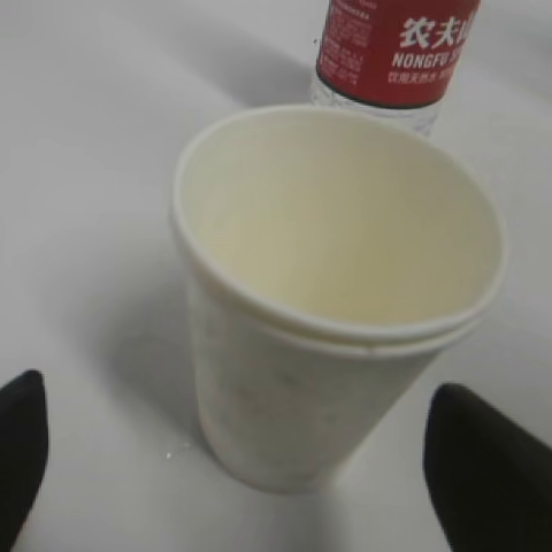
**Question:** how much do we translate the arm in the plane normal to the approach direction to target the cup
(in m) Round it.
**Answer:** right by 0.02 m / up by 0.02 m

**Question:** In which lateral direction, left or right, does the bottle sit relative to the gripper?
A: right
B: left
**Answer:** A

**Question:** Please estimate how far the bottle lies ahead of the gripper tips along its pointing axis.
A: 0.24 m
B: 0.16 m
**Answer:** B

